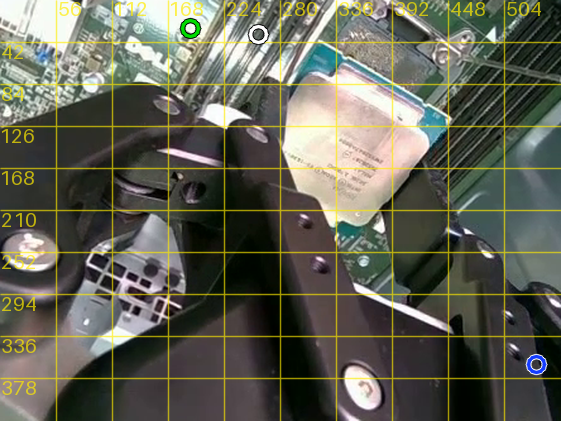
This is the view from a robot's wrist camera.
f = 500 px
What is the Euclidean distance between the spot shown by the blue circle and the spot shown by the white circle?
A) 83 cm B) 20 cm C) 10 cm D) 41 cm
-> B)
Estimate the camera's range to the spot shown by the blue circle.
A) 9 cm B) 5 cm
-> A)
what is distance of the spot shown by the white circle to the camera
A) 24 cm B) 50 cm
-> A)
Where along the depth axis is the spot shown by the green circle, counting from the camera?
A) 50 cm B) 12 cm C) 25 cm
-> C)
